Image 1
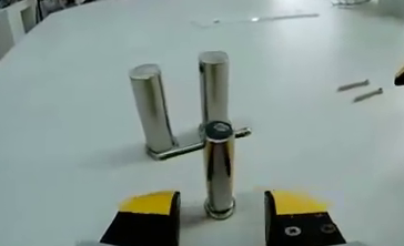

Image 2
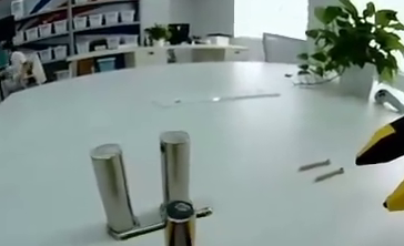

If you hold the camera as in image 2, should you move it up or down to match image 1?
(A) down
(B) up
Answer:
A
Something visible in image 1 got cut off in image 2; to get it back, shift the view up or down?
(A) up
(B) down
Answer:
B
